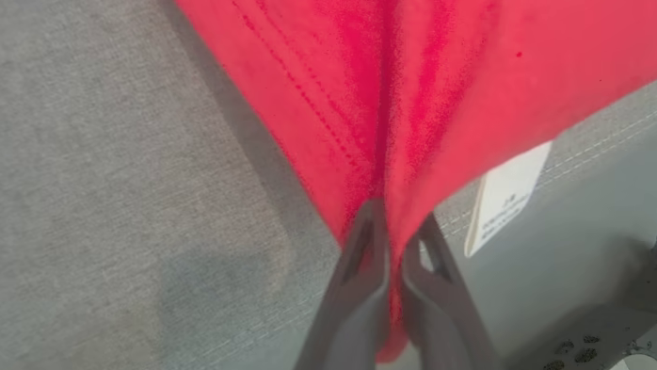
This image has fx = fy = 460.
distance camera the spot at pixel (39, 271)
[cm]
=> It's about 16.0cm away.
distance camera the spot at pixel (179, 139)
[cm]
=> It's about 16.6cm away.
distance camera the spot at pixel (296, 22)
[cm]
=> It's about 14.6cm away.
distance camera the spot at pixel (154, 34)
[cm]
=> It's about 16.1cm away.
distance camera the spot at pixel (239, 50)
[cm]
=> It's about 14.6cm away.
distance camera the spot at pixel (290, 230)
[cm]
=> It's about 18.1cm away.
